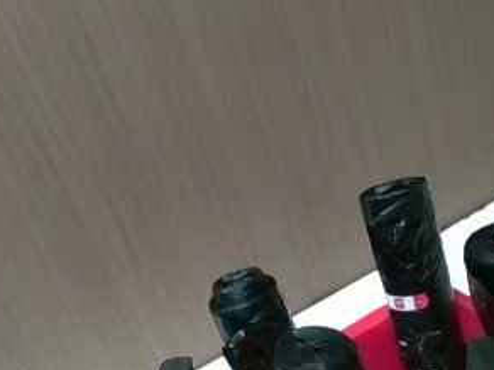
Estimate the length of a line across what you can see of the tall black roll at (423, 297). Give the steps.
Real span ≈ 4.3 cm
Edges: (389, 306), (451, 290)
Apparent span = √((451 - 389)² + (306 - 290)²) = 64 px
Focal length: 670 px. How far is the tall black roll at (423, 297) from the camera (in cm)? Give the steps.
Depth = focal length × real span / apparent span = 670 × 4.3 / 64 = 45.0 cm
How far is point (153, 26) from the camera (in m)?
0.534
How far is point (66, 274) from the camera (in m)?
0.539
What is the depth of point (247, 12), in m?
0.568
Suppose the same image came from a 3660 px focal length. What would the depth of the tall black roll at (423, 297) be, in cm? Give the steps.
Depth = focal length × real span / apparent span = 3660 × 4.3 / 64 = 245.9 cm
